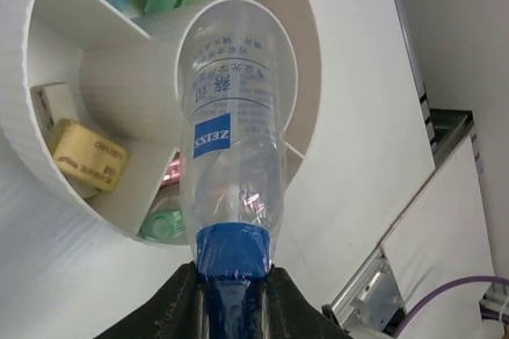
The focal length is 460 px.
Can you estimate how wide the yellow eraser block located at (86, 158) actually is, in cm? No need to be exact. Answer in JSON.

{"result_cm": 2}

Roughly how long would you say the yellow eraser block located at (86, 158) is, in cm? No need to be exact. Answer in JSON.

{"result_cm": 3}

